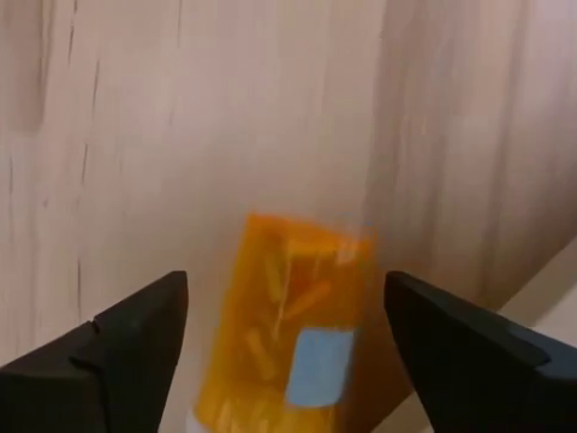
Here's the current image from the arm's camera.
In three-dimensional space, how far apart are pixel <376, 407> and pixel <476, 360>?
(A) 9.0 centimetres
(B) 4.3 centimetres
(A)
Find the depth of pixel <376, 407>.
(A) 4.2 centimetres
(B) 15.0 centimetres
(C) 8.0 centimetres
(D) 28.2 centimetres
(B)
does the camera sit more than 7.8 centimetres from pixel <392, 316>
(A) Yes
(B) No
(A)
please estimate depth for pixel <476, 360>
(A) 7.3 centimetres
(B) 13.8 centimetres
(A)
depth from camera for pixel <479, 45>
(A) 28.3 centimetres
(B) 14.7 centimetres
(B)
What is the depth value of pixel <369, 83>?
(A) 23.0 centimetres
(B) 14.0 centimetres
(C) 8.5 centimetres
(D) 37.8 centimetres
(B)
